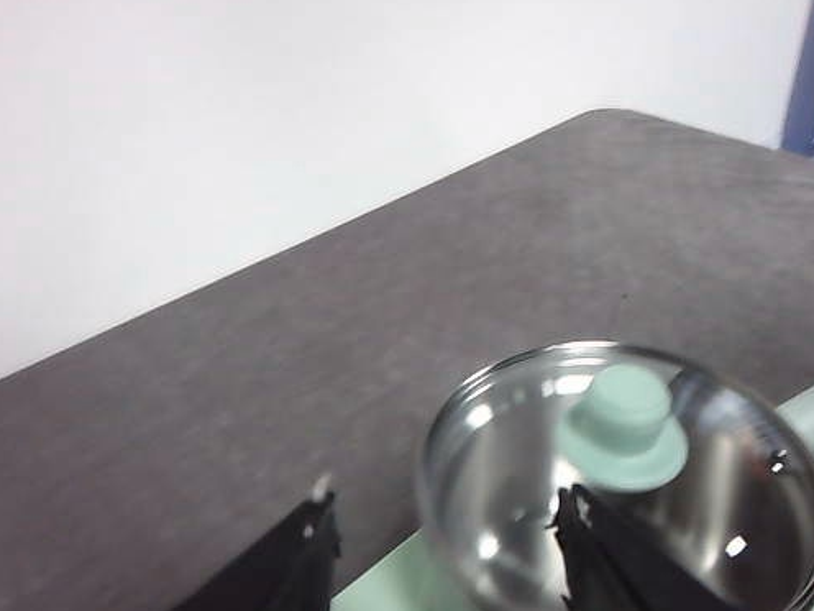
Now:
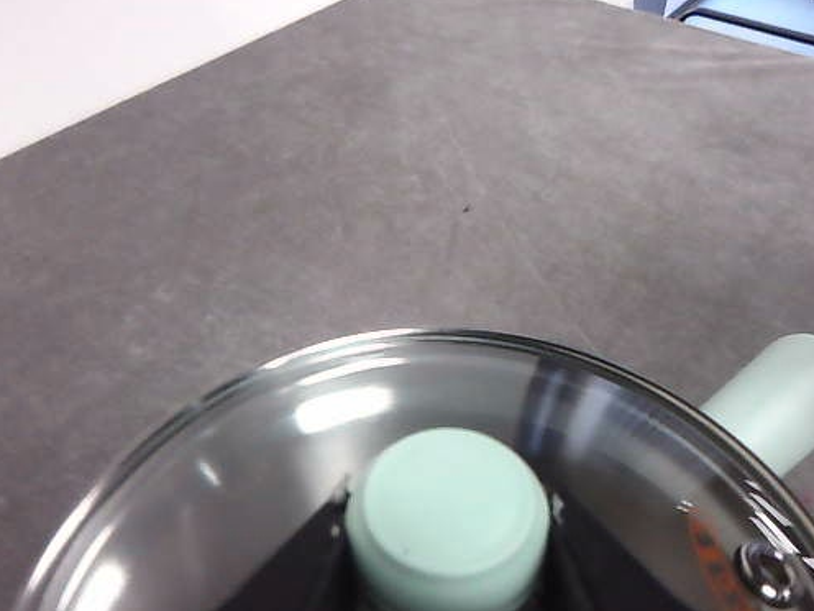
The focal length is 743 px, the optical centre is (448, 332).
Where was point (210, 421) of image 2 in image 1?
[504, 376]
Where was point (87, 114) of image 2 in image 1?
[352, 216]
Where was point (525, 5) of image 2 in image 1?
[679, 143]
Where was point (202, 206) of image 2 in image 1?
[433, 283]
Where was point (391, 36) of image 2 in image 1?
[569, 166]
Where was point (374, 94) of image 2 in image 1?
[556, 209]
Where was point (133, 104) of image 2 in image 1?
[382, 211]
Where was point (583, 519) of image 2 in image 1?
on the gripper
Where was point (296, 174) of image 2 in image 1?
[498, 265]
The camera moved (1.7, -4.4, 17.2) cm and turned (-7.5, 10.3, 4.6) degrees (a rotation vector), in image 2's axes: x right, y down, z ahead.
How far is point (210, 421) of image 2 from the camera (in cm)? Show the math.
In image 1: (504, 376)
Lens distortion: small
Without the rotation = (504, 376) rotated by (7.5, -10.3, -4.6) degrees = (369, 279)
Disparity in x = 369 - 210 = 159 px
Pixels from centre = 369 - 448 = -79 px
Depth = (focal length · move right - pixels from centre · move ahead) / disparity = (743 · 1.7 - (-79) · 17.2) / 159 = (1263.1 - (-1358.8)) / 159 = 2621.9 / 159 = 16.5 cm
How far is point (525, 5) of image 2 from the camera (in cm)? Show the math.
In image 1: (679, 143)
Lens distortion: small
Without the rotation = (679, 143) rotated by (7.5, -10.3, -4.6) degrees = (526, 31)
Disparity in y = 31 - 5 = 26 px
Pixels from centre = 31 - 332 = -301 px
Depth = (focal length · move down - pixels from centre · move ahead) / disparity = (743 · (-4.4) - (-301) · 17.2) / 26 = (-3269.2 - (-5177.2)) / 26 = 1908 / 26 = 73.4 cm
